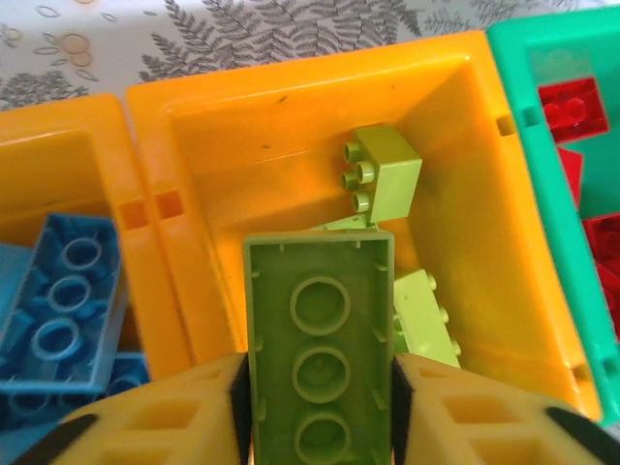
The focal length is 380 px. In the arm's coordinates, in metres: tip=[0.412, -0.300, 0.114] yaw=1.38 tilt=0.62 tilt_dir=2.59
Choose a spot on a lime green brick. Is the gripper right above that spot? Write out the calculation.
Lime green brick: at (320, 320)
Going straight down, the gripper lands at: (320, 371)
Error right in the picture ≈ -0.002 m
Error up in the picture ≈ 0.014 m
Picture right, in the arm's axes = (cos(yaw), sin(yaw)) = (cos(1.38), sin(1.38)) = (0.190, 0.982)
Picture up, in the arm's axes = (-sin(yaw), cos(yaw)) = (-0.982, 0.190)
Move = error right × picture right + error up × picture up = -0.002 × (0.190, 0.982) + 0.014 × (-0.982, 0.190) = (-0.014, 0.001) m
New position = tip + move = (0.412, -0.300) + (-0.014, 0.001) = (0.398, -0.299) m
Length of the move = √((-0.014)² + 0.001²) = 0.014 m
Lined up (within 0.02 m)? 0.014 < 0.02, so yes
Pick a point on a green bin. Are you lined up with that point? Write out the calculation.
Green bin: at (528, 58)
Going straight down, the gripper lands at: (320, 371)
Error right in the picture ≈ 0.080 m
Error up in the picture ≈ 0.099 m
Picture right, in the arm's axes = (cos(yaw), sin(yaw)) = (cos(1.38), sin(1.38)) = (0.190, 0.982)
Picture up, in the arm's axes = (-sin(yaw), cos(yaw)) = (-0.982, 0.190)
Move = error right × picture right + error up × picture up = 0.080 × (0.190, 0.982) + 0.099 × (-0.982, 0.190) = (-0.082, 0.097) m
New position = tip + move = (0.412, -0.300) + (-0.082, 0.097) = (0.330, -0.203) m
Length of the move = √((-0.082)² + 0.097²) = 0.127 m
Lined up (within 0.02 m)? 0.127 ≥ 0.02, so no
